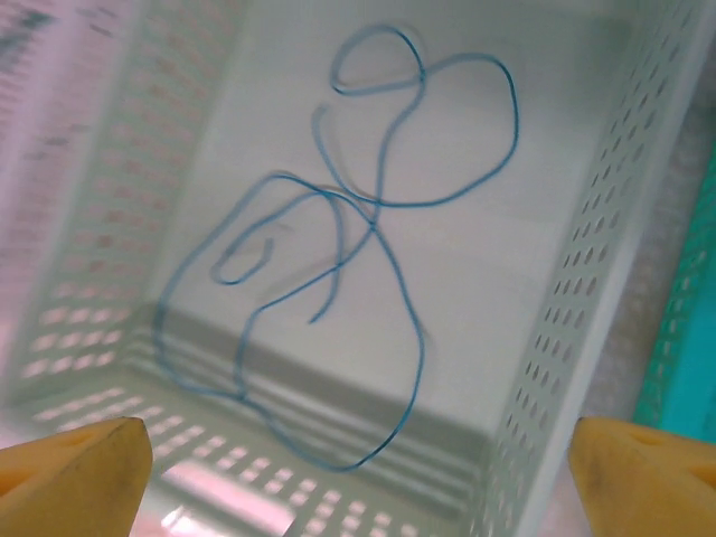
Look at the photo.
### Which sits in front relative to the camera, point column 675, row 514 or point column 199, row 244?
Point column 675, row 514.

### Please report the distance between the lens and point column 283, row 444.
Approximately 0.268 metres.

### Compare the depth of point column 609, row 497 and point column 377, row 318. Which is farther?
It would be point column 377, row 318.

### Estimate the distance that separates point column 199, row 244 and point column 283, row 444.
roughly 0.138 metres

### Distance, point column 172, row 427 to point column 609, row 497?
Best guess: 0.234 metres.

